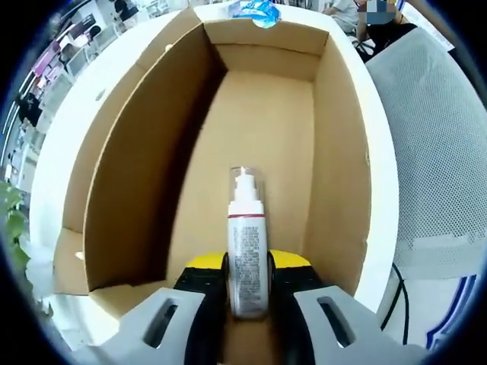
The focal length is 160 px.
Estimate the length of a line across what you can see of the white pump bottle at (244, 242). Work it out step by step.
True span ≈ 3.0 cm
Edge pixels: (226, 243), (267, 242)
Apparent span = √((267 − 226)² + (243 − 242)²) = 41 px
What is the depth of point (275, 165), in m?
0.158
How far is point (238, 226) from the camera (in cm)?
11.3
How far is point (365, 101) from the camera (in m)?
0.071
